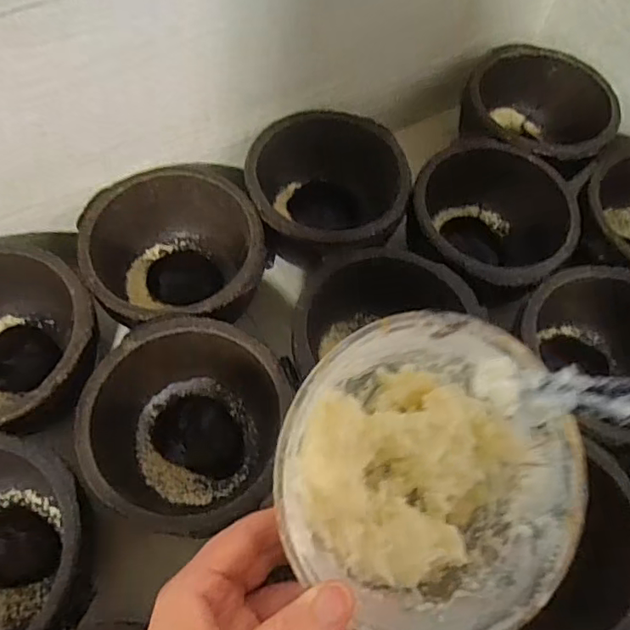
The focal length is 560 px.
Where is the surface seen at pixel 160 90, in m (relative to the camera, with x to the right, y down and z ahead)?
(-0.117, -0.170, 0.423)

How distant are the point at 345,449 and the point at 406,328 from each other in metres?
0.068

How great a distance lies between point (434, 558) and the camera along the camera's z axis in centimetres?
27.2

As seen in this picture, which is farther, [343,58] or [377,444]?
[343,58]

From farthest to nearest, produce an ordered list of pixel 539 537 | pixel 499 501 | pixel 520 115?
pixel 520 115 → pixel 499 501 → pixel 539 537

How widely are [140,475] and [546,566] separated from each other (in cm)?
30.2

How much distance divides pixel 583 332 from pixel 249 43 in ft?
1.264

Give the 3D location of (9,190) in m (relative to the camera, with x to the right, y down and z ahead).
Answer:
(-0.229, -0.093, 0.420)

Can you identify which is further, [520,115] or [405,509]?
[520,115]

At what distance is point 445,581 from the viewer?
0.911ft

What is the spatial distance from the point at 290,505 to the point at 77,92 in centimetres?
32.5

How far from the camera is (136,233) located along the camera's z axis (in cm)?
51.6

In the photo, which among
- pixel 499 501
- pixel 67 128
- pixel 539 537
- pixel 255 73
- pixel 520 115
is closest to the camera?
pixel 539 537

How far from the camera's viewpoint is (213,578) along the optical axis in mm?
243

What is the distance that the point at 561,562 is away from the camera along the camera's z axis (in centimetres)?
25.2

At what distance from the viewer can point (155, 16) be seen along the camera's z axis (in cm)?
37.2

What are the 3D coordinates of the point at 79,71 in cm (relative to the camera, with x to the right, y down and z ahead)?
(-16.0, -16.5, 38.0)

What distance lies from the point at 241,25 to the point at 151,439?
327 millimetres

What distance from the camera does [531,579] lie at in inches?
10.01

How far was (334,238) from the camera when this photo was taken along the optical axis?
18.48 inches

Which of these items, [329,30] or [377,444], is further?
[329,30]

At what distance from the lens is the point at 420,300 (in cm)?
55.4

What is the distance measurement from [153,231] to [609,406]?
448 mm
